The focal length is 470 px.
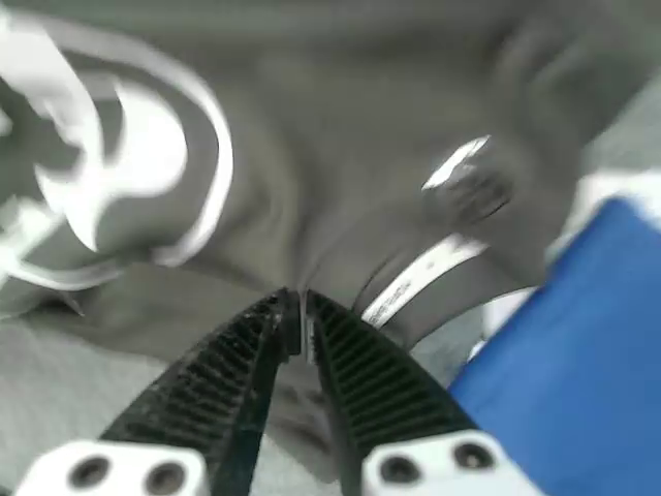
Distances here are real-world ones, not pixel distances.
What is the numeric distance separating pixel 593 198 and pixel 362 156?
0.09 m

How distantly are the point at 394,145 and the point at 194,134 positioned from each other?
6.8cm

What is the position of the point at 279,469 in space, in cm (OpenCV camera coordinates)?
(-2.3, 11.6, 23.9)

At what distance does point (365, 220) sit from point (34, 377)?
0.17m

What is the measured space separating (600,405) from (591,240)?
0.06 metres

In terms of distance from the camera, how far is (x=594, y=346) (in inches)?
6.28

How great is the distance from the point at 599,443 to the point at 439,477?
0.14 m

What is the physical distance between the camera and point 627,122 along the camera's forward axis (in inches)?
6.35

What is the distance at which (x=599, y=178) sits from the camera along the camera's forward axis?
16.9 cm

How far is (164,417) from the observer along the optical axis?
3.42 inches

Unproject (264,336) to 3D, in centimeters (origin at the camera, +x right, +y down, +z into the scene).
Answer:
(-1.4, 2.3, 11.3)

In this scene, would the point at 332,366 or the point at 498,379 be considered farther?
the point at 498,379

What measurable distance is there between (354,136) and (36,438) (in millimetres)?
218

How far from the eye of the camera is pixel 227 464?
0.266ft

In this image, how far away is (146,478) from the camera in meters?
0.07

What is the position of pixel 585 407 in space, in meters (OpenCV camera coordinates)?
(0.093, 0.059, 0.168)

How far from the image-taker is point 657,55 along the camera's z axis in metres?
0.14

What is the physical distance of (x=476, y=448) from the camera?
8.0 centimetres

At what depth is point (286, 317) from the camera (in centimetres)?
12.5
